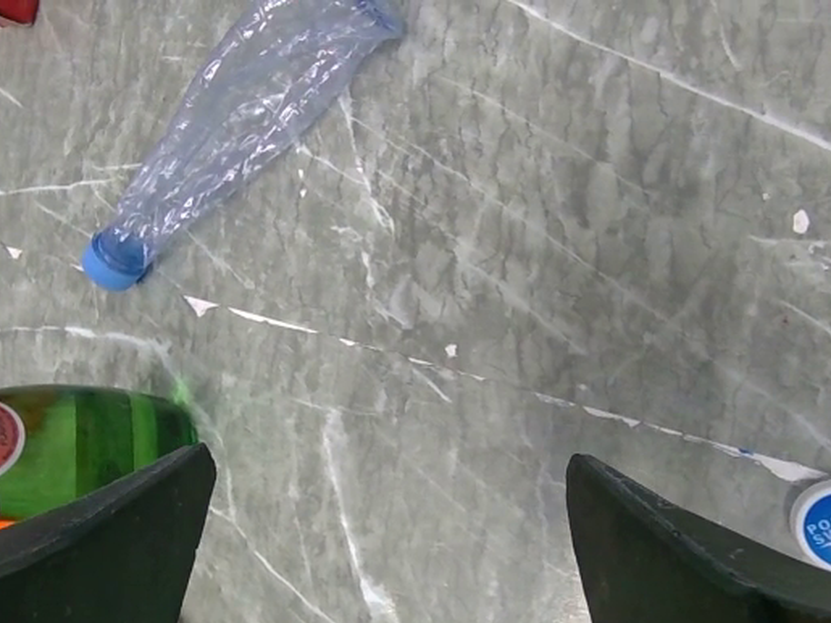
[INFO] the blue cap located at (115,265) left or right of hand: left
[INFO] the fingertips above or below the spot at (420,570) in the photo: above
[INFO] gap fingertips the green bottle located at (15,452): 0.20 meters
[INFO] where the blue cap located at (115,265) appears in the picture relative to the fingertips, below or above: above
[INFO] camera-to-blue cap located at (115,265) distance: 0.36 meters
